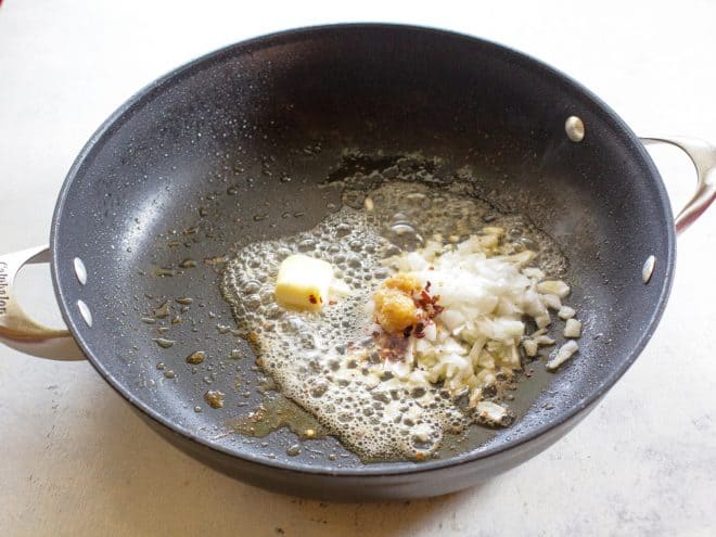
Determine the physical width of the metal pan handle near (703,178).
approximately 4.2 centimetres

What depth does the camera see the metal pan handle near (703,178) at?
approximately 63.6 centimetres

